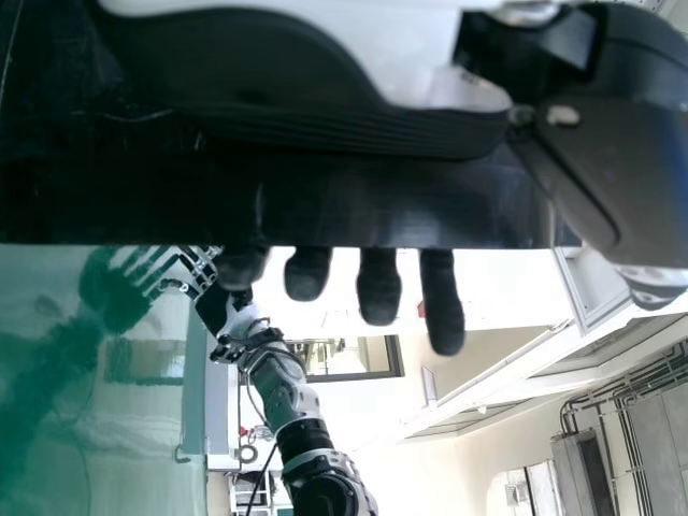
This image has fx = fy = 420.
Prompt: Tell me the distance from the viewpoint to the surface at (295, 390). Give it in metres. Answer in JSON.
Response: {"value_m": 0.43}

Prompt: Which of the surface at (555, 300) and the surface at (227, 331) is at the front, depth-wise? Answer in JSON.
Response: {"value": "surface at (227, 331)"}

Prompt: how far the surface at (520, 266) from the surface at (227, 331)
Give it in metres. Answer in JSON.
Response: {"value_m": 1.38}

Prompt: How far does the surface at (495, 282) lie from the point of view of this shot in metres? Answer in JSON.
Response: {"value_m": 1.67}

Prompt: Which is at less depth: the surface at (534, 298) or the surface at (269, 369)? Answer in JSON.
Response: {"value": "surface at (269, 369)"}

